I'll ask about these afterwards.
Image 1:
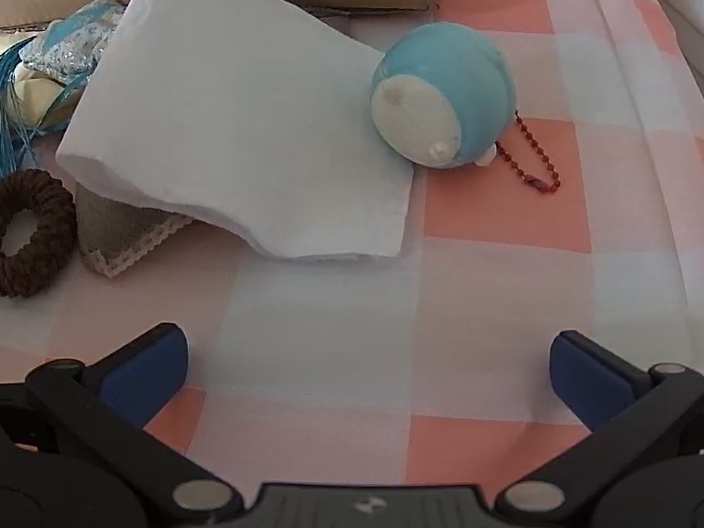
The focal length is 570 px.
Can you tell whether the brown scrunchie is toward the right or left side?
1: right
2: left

2

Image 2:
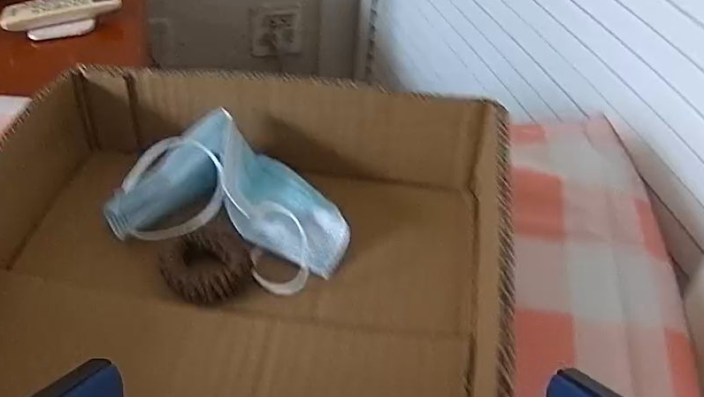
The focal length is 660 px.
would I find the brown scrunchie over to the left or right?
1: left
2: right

1

